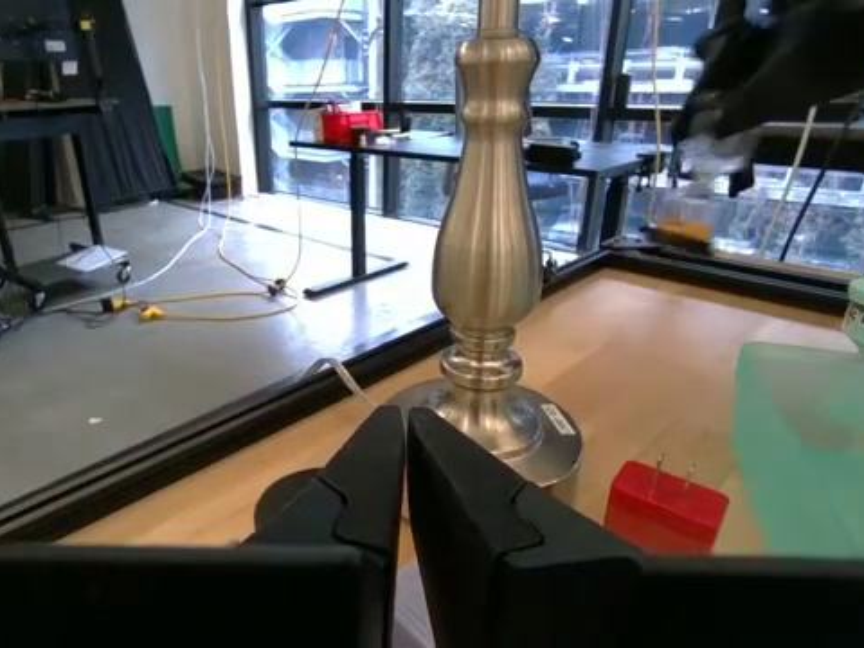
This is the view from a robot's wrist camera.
What do the fingertips have to move, sideways, up/down and forward/back, to reach the lamp stem at pixel <488, 215>?
6 cm to the right, 1 cm up and 20 cm forward to get there.

